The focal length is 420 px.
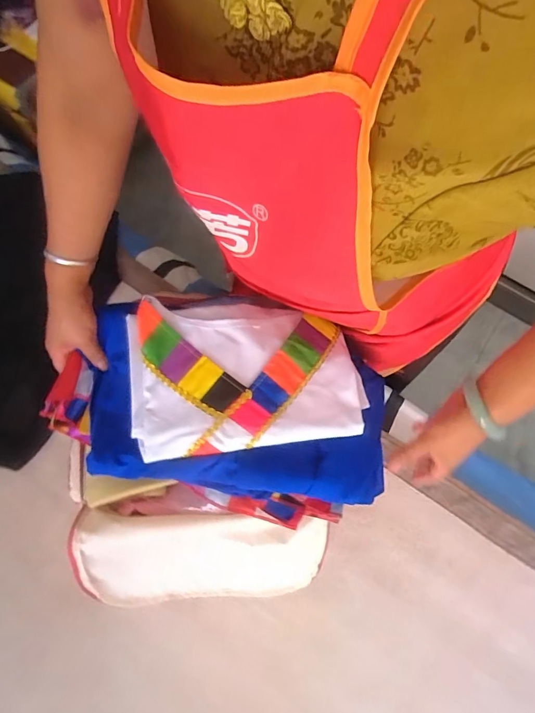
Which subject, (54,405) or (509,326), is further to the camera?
(509,326)

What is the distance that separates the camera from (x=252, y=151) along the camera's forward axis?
0.21 metres

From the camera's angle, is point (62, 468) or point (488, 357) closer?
point (62, 468)

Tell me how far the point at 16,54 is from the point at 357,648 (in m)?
1.46

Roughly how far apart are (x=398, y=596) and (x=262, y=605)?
21.7 cm

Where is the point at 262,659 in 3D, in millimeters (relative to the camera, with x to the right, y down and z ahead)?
(-8, 470, 647)

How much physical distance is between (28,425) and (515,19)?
33.35 inches

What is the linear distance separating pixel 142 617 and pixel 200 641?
0.324 feet

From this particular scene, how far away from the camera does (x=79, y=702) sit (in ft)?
2.06

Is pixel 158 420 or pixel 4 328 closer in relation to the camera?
pixel 158 420

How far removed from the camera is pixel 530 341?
36.0 centimetres

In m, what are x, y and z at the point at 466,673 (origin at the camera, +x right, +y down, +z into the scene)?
(0.305, 0.486, 0.640)

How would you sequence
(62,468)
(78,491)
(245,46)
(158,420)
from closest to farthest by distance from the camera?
1. (245,46)
2. (158,420)
3. (78,491)
4. (62,468)

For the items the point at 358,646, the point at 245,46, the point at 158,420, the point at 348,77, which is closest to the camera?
the point at 348,77

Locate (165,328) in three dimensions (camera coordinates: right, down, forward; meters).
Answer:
(-0.124, -0.034, 0.510)

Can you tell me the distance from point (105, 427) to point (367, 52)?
1.522ft

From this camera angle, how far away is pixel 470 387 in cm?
41.1

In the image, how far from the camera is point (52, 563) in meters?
0.66

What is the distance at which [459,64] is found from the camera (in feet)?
0.49

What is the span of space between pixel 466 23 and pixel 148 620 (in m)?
0.78

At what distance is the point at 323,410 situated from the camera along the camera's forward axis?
500 millimetres

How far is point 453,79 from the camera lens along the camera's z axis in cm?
15.3

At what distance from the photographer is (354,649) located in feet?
2.10
